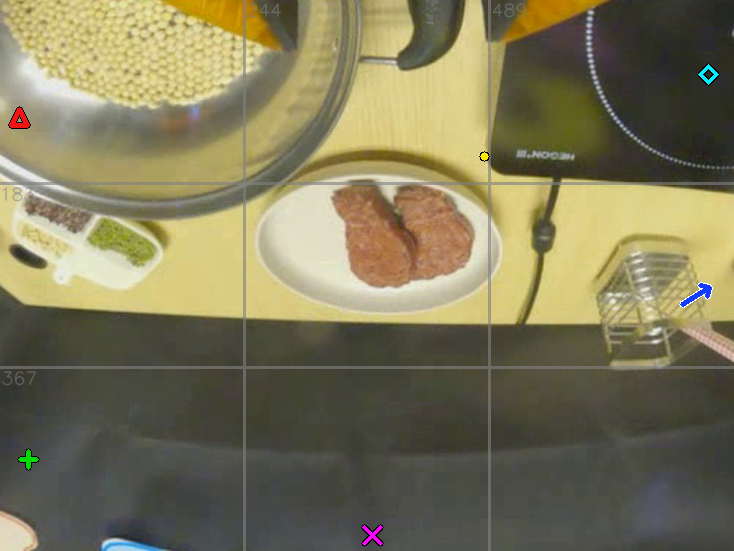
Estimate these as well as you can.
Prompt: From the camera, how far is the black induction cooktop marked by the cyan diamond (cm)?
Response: Measured from the camera, the black induction cooktop marked by the cyan diamond is 18.2 cm away.

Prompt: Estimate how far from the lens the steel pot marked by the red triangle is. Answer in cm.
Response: From where the picture was taken, the steel pot marked by the red triangle is about 24.4 cm away.

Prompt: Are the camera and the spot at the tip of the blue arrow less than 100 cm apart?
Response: yep

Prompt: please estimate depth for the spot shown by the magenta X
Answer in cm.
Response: By my estimate, the spot shown by the magenta X is 48.7 cm from the camera.

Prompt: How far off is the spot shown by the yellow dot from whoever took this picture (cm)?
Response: The z-distance from the camera to the spot shown by the yellow dot is 34.2 cm.

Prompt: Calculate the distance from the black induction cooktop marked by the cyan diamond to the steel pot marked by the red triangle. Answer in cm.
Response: The steel pot marked by the red triangle lies at a distance from the black induction cooktop marked by the cyan diamond of about 43.5 cm.

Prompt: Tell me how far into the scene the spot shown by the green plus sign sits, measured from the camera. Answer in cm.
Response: The estimated depth of the spot shown by the green plus sign from the camera is 55.7 cm.

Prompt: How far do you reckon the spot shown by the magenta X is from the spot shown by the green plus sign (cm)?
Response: A straight line from the spot shown by the magenta X to the spot shown by the green plus sign would be 56.1 cm long.

